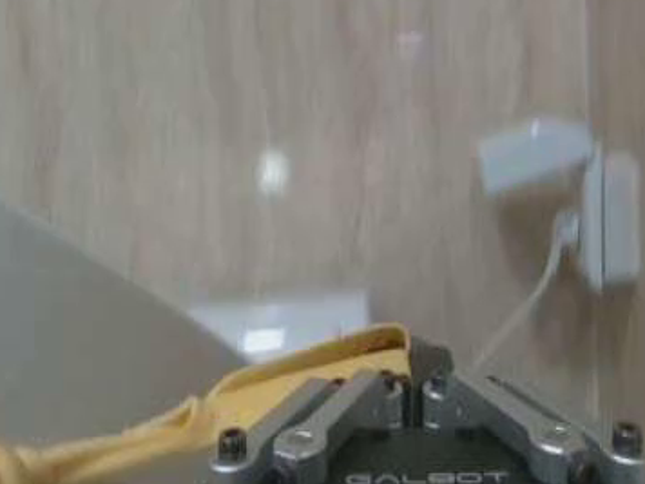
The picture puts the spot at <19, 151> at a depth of 27.5 inches.
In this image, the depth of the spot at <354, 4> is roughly 24.9 inches.
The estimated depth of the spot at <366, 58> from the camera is 25.0 inches.
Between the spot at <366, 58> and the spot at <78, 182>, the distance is 13.4 inches.
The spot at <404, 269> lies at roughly 25.6 inches from the camera.
